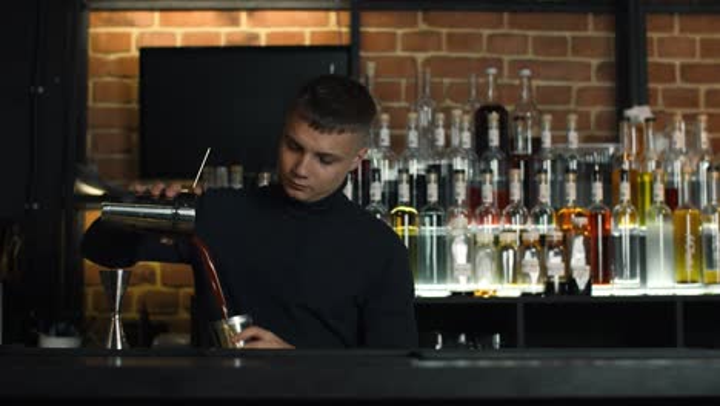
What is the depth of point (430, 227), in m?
2.77
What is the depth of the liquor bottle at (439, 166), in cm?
283.0
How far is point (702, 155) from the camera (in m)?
2.90
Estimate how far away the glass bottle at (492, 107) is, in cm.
290.0
